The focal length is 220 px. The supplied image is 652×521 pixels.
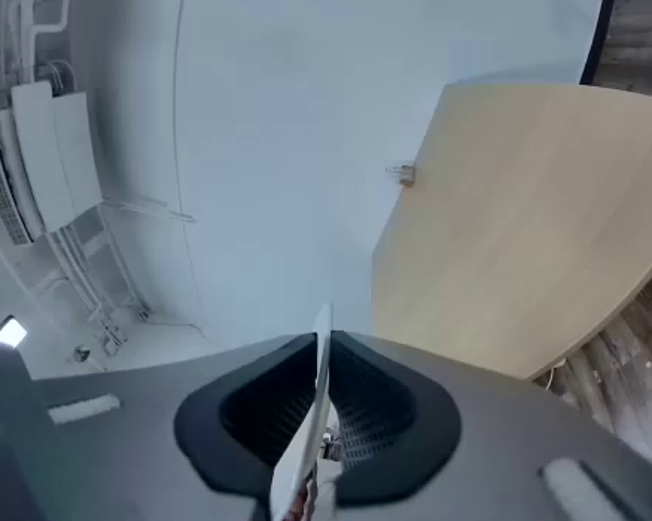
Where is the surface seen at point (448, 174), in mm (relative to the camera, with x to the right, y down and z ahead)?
(397, -266, 633)

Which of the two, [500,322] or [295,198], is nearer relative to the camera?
[500,322]

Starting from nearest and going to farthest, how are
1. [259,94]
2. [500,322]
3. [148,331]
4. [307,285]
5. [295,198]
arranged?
[500,322]
[259,94]
[295,198]
[307,285]
[148,331]

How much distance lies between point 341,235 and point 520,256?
1.104 metres

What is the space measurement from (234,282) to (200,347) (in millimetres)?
1633

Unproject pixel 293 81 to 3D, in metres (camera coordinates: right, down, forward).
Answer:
(-0.157, -0.837, 0.855)

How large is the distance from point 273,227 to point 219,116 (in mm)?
741

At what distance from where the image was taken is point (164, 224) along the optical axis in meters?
1.632

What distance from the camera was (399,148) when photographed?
0.985m

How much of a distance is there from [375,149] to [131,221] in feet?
7.122

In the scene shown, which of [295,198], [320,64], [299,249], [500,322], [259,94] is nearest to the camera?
[500,322]

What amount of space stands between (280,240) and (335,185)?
0.557m

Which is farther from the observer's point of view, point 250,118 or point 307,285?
point 307,285

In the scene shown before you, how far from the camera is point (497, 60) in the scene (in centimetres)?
61.4

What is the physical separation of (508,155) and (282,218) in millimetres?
1217

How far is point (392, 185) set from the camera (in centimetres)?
111.6

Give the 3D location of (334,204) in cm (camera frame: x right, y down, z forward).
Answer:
(4.7, -31.8, 125.5)

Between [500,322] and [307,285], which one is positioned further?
[307,285]

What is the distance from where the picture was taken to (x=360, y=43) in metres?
0.703

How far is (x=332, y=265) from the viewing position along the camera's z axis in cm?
156.0

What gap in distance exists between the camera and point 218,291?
2.066m

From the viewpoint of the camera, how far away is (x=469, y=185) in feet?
1.671

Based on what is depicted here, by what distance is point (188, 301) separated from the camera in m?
2.337
